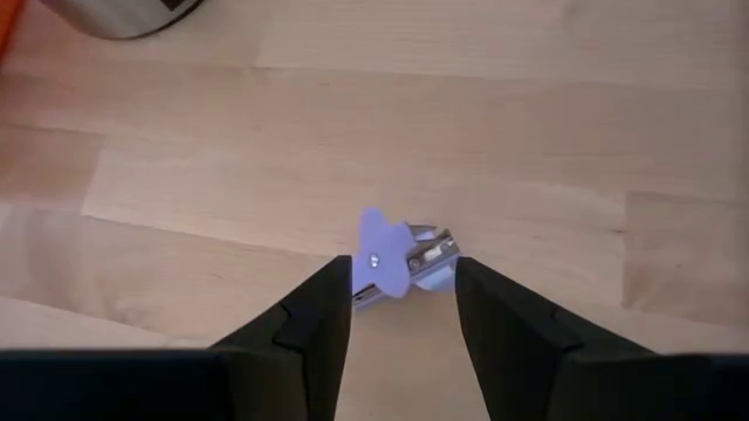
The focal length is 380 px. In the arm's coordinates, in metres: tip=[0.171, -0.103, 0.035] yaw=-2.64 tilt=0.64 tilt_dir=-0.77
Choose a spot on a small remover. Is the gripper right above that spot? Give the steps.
Small remover: pixel (398, 263)
Where the gripper would land: (422, 284)
Offset right in the image ≈ -0.008 m
Offset up in the image ≈ 0.008 m
Image right, in the arm's axes = (cos(yaw), sin(yaw)) = (cos(-2.64), sin(-2.64)) = (-0.877, -0.481)
Image up, in the arm's axes = (-sin(yaw), cos(yaw)) = (0.481, -0.877)
Move = offset right · image right + offset up · image up = -0.008 · (-0.877, -0.481) + 0.008 · (0.481, -0.877) = (0.011, -0.003) m
Goal = tip + move = (0.171, -0.103) + (0.011, -0.003) = (0.182, -0.106) m
Length of the move = √(0.011² + (-0.003)²) = 0.011 m
Lined up (within 0.02 m)? 0.011 < 0.02, so yes
